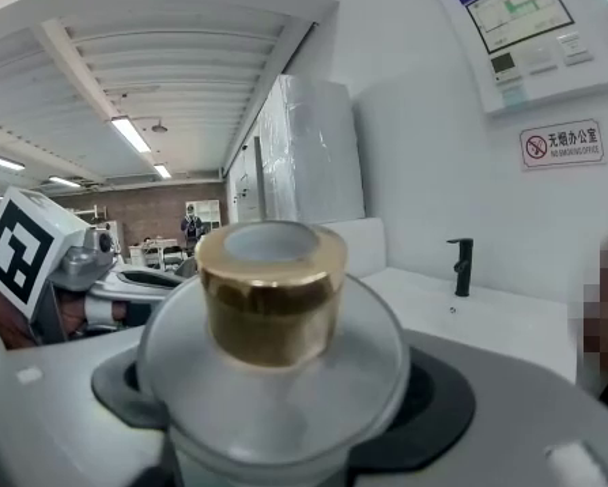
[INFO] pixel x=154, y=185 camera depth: 406.9 cm
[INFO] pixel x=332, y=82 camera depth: 80.0 cm
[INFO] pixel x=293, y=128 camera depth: 73.9 cm
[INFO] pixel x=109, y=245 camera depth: 14.7 cm
